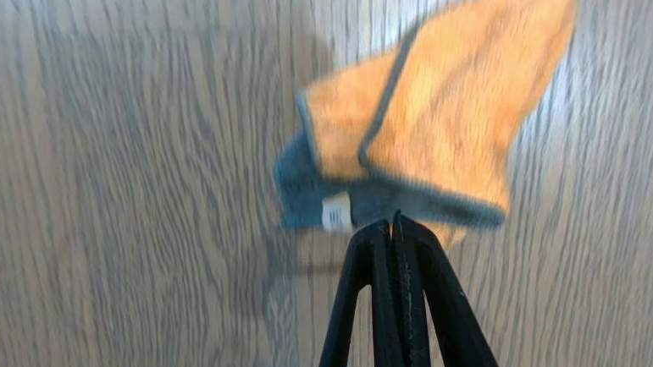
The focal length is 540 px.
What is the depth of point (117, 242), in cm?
34.9
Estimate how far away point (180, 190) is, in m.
0.34
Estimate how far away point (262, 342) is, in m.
0.37
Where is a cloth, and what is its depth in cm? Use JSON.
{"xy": [431, 121], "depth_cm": 27.6}
